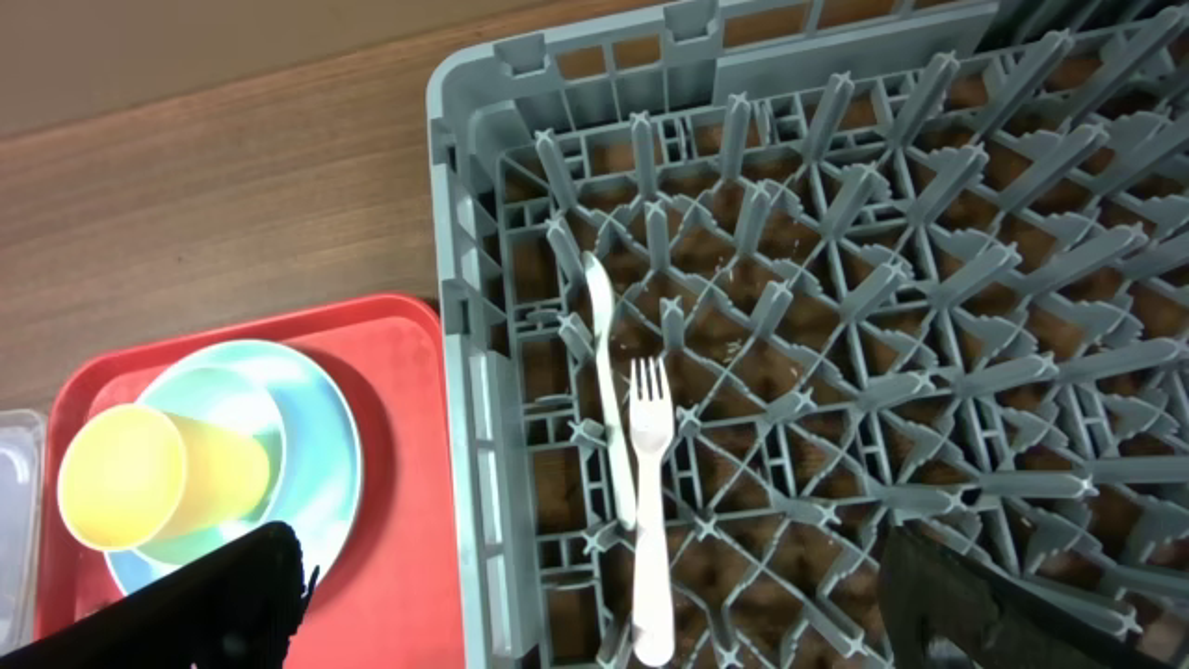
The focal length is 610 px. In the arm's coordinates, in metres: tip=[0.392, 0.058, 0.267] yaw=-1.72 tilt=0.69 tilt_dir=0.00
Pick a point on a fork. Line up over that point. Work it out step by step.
Fork: pixel (647, 502)
Going straight down, the gripper lands at: (644, 508)
Gap right in the image ≈ 0.002 m
Gap up in the image ≈ 0.003 m
Image right, in the arm's axes = (cos(yaw), sin(yaw)) = (cos(-1.72), sin(-1.72)) = (-0.149, -0.989)
Image up, in the arm's axes = (-sin(yaw), cos(yaw)) = (0.989, -0.149)
Move = gap right * image right + gap up * image up = 0.002 * (-0.149, -0.989) + 0.003 * (0.989, -0.149) = (0.003, -0.002) m
New position = tip + move = (0.392, 0.058) + (0.003, -0.002) = (0.395, 0.056) m
Distance to move = sqrt(0.003^2 + (-0.002)^2) = 0.004 m
Already lined up (within 0.02 m)? 0.004 < 0.02, so yes
